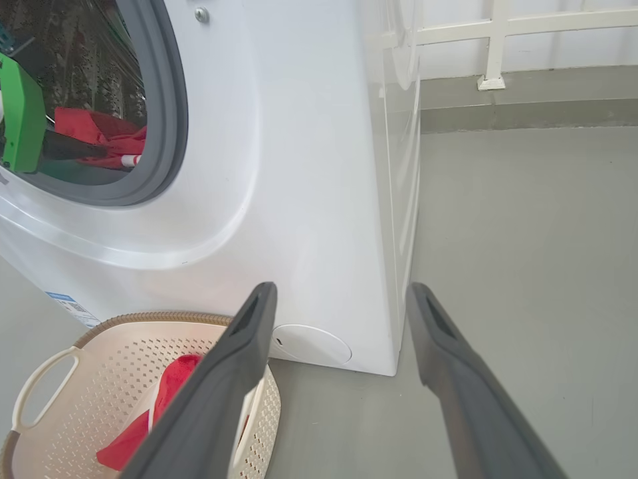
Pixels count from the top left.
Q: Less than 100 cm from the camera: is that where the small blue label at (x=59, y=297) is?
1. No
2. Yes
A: 2
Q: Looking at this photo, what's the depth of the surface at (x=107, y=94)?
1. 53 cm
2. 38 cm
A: 1
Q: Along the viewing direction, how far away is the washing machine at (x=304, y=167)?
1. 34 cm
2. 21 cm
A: 2
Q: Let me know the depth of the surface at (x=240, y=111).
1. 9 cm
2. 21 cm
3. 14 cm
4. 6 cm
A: 2
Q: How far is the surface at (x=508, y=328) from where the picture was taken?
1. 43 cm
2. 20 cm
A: 1
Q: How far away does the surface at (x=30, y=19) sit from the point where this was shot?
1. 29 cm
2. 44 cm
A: 2
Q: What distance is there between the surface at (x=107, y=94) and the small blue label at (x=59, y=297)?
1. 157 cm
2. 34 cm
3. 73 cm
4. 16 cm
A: 2
